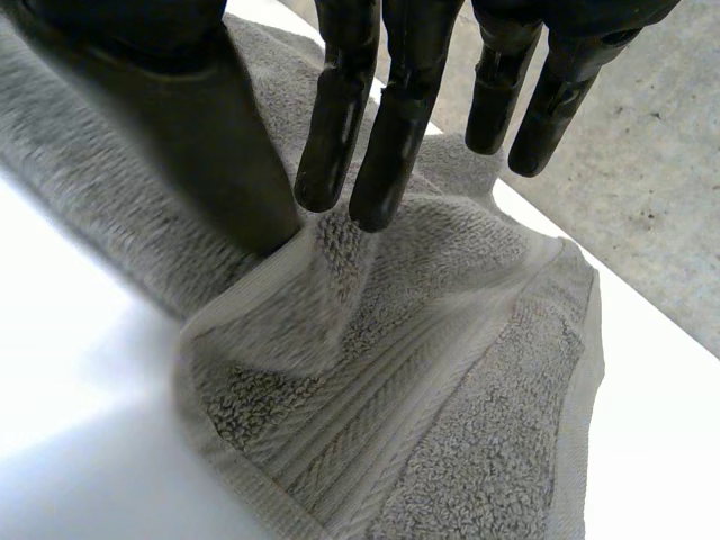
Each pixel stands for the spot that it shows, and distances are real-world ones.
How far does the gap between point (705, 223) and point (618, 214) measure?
0.088 metres

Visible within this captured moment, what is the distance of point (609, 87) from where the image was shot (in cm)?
54.2

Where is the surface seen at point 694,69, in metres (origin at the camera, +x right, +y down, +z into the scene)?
(0.378, -0.220, 0.490)

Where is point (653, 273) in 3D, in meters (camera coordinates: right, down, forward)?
(0.361, 0.009, 0.535)

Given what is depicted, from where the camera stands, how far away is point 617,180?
0.548 meters

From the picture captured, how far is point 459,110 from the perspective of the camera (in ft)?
2.174

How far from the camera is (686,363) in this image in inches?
16.82

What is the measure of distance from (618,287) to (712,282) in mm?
107

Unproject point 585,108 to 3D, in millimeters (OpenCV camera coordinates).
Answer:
(292, -201, 560)

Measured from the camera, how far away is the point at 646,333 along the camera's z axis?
434mm

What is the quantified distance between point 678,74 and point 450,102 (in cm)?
28.4

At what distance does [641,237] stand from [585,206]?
0.249ft

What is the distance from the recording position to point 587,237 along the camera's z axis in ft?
1.885

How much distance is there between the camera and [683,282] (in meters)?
0.517

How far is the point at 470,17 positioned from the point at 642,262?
0.414m

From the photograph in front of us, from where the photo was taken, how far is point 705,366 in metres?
0.455

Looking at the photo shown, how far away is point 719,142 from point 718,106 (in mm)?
39

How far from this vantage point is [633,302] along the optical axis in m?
0.492
